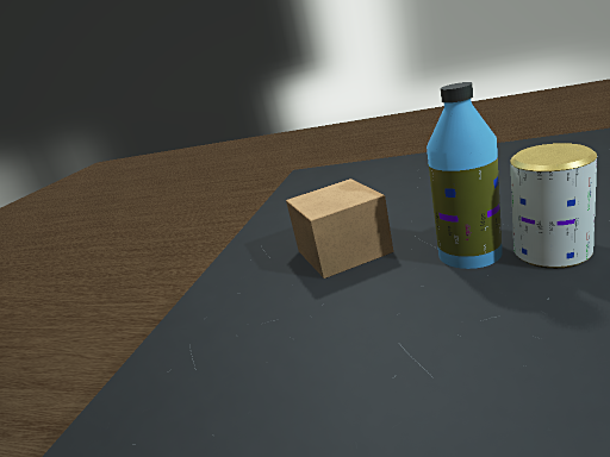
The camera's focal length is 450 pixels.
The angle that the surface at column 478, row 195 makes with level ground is 90°.
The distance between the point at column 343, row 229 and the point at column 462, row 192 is 13.8 cm.
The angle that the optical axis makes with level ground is 23°.
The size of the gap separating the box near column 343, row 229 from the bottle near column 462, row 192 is 5.5 cm.
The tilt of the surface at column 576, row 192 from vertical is 0°.
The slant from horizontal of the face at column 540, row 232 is 90°.
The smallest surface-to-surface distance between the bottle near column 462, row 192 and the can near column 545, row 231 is 1.2 cm.
